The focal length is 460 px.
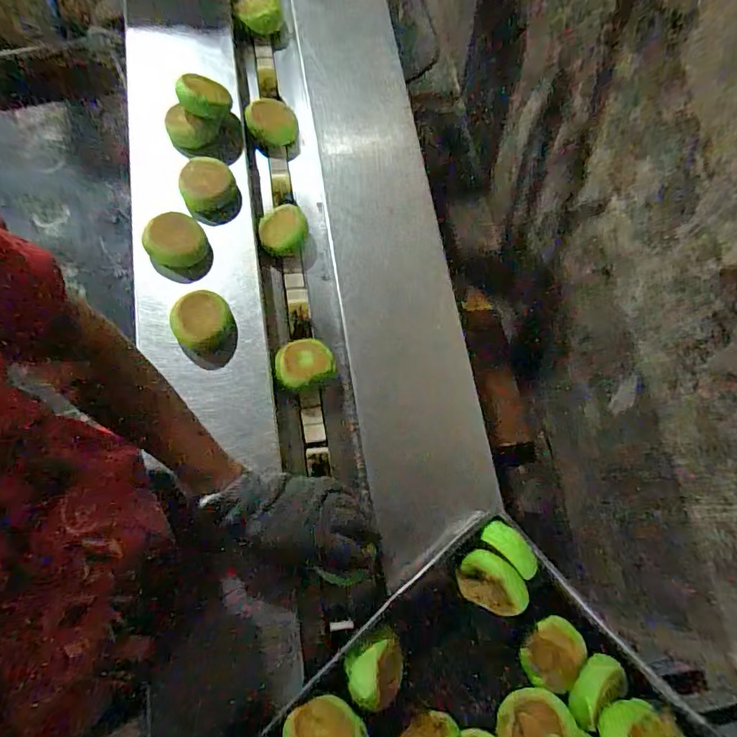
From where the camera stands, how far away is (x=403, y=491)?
0.614 m

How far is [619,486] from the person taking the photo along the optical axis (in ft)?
3.732

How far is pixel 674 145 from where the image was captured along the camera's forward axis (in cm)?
95.5

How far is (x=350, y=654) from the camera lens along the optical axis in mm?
474

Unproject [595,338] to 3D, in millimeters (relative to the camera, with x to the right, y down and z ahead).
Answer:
(580, -76, 1211)

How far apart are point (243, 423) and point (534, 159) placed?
1261mm

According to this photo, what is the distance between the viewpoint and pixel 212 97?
672 mm

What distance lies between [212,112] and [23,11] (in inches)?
37.32

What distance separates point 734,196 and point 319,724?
1.029 meters

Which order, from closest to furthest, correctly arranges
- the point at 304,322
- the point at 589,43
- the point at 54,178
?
the point at 304,322 < the point at 54,178 < the point at 589,43

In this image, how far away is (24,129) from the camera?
866mm

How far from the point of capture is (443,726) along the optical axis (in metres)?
0.459

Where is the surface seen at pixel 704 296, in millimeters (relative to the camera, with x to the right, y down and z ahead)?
(643, -136, 912)

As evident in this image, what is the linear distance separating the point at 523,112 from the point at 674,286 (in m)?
0.763

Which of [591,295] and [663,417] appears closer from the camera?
[663,417]

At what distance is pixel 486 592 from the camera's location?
1.660 feet

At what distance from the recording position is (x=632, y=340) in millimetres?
1085

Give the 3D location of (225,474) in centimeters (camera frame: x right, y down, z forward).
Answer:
(-15.2, 11.2, 48.3)

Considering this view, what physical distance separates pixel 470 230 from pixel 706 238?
2.613 ft

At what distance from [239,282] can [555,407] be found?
1.025m

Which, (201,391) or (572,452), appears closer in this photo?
(201,391)

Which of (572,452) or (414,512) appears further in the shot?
(572,452)

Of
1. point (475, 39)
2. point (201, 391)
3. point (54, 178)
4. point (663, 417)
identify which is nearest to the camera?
point (201, 391)
